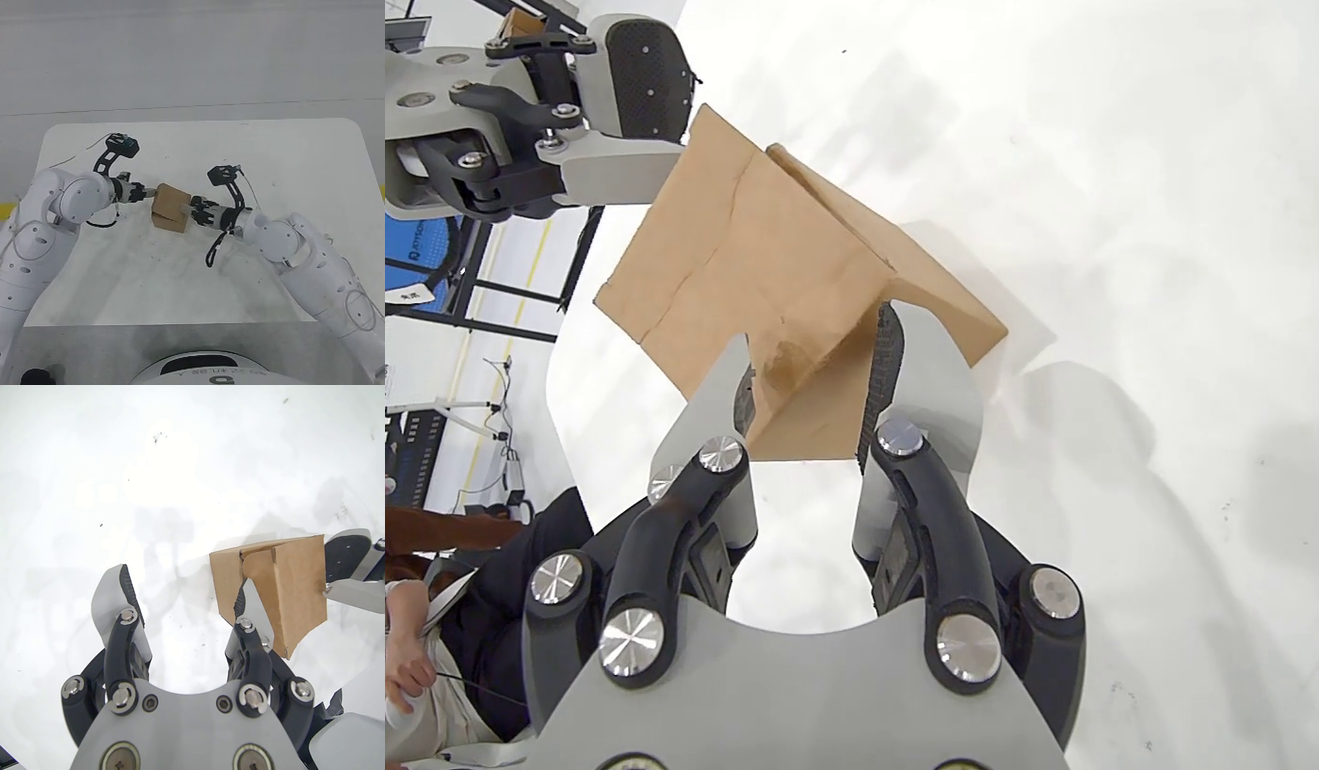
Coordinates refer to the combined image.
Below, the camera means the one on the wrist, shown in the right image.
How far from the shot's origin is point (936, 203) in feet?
0.656

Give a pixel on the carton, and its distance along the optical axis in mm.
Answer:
(754, 245), 136 mm

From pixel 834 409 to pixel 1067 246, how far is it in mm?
105

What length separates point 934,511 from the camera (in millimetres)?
79

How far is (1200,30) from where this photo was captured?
0.138 meters

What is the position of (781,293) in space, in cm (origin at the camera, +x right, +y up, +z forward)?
(-2.3, 2.7, 13.3)

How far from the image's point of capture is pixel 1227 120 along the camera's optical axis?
0.134m

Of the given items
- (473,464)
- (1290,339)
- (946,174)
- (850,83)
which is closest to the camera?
(1290,339)

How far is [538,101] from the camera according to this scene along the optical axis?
167 mm

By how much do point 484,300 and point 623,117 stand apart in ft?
10.611

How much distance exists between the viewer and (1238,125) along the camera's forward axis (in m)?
0.132

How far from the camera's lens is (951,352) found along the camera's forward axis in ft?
0.342

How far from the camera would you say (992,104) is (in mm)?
186

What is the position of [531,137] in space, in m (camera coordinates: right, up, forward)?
(-0.109, 0.082, 0.133)

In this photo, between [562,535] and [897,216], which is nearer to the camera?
[897,216]

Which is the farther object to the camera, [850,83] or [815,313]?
[850,83]

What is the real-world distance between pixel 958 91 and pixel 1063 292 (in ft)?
0.364

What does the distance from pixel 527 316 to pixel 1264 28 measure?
107.20 inches
